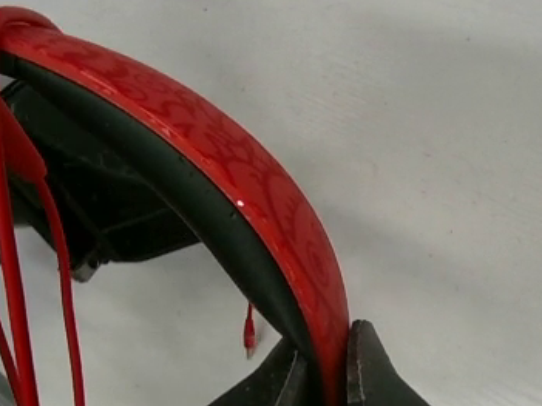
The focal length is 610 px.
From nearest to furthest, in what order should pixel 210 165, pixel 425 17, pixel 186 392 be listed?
pixel 210 165, pixel 425 17, pixel 186 392

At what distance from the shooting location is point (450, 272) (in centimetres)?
32.3

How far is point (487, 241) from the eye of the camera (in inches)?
12.35

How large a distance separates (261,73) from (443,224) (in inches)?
6.48

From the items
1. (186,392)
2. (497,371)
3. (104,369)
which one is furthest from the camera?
(104,369)

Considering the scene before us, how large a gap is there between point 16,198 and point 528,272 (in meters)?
0.259

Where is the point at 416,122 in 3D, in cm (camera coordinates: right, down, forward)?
(8.4, -4.6, 34.8)

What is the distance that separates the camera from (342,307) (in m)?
0.122

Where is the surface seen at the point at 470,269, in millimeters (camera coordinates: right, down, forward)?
(108, 36, 317)

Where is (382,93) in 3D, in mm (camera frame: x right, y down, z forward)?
(67, -65, 363)

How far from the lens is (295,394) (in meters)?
0.099

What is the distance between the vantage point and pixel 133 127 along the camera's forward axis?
0.364ft

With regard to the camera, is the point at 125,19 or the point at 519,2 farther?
the point at 125,19

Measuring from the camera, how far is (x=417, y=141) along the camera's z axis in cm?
34.5

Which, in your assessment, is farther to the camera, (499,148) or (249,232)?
(499,148)

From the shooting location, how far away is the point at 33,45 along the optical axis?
0.386 ft

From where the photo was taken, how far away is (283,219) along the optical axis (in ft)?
0.369

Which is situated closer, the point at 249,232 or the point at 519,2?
the point at 249,232

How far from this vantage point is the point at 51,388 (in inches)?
19.39

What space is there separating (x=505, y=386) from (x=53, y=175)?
25.0 centimetres

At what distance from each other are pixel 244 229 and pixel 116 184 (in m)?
0.217

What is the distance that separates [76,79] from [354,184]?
0.873ft

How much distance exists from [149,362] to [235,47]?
8.99 inches
